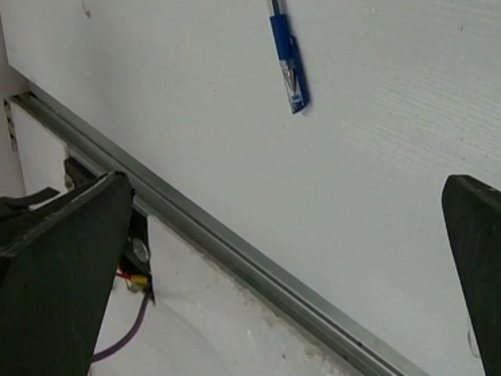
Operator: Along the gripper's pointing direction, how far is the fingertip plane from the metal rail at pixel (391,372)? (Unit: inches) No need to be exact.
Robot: 1 inch
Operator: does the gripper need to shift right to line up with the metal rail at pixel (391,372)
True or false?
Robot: True
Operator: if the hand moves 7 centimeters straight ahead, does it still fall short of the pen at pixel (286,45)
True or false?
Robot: True
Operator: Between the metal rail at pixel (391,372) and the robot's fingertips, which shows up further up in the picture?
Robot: The robot's fingertips
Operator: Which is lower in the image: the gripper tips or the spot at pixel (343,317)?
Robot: The spot at pixel (343,317)
